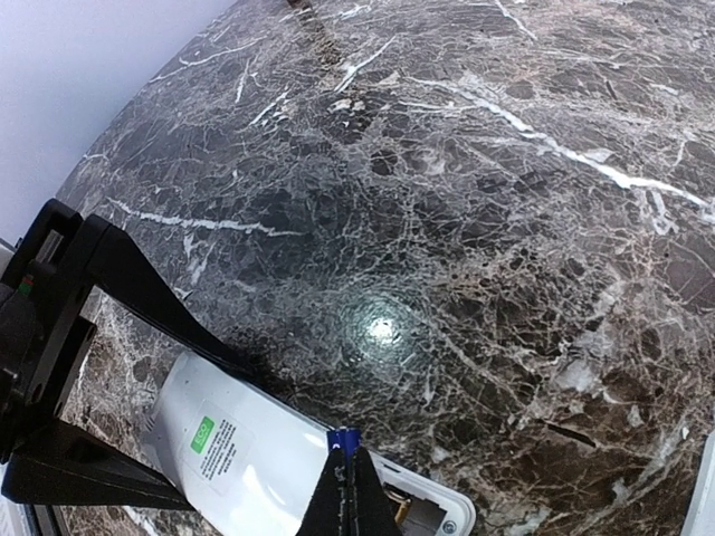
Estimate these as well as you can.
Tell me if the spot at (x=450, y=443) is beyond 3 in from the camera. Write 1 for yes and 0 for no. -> 1
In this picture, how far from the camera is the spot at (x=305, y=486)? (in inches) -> 4.2 in
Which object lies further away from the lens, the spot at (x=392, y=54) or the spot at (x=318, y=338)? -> the spot at (x=392, y=54)
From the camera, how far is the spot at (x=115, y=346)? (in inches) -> 8.4 in
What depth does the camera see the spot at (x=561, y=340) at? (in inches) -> 4.4 in
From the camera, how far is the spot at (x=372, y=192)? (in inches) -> 7.1 in
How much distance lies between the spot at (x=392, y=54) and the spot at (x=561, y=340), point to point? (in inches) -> 8.6 in
